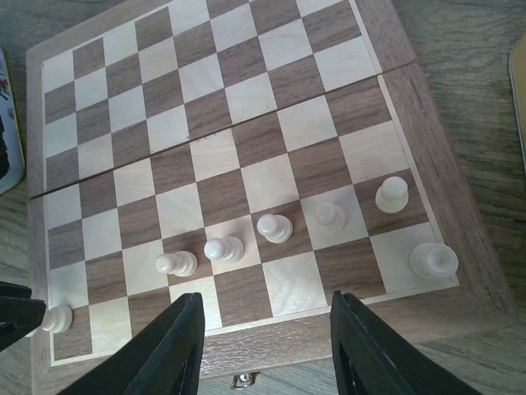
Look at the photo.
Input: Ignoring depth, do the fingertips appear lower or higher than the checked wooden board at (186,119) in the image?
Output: Lower.
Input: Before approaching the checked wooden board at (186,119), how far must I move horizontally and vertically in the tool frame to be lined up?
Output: Left 5.4 cm / up 2.7 cm.
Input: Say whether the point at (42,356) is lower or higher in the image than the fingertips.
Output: Lower.
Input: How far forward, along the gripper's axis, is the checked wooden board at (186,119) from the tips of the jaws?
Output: Around 14.7 cm.
